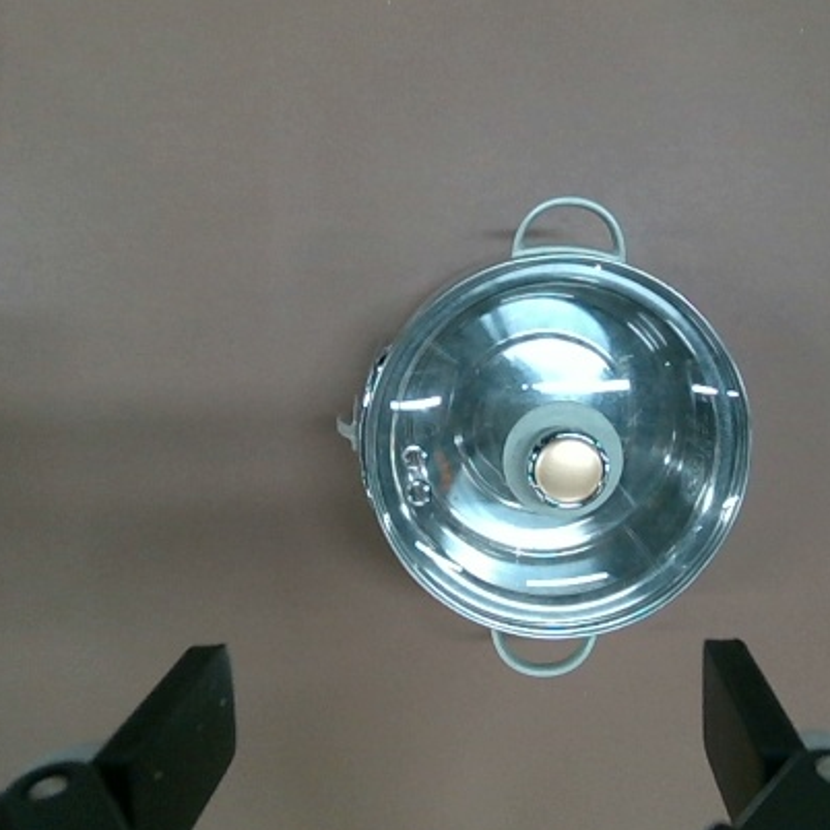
Input: the steel pot broader than 0.5 m
Return a boolean.
Output: False
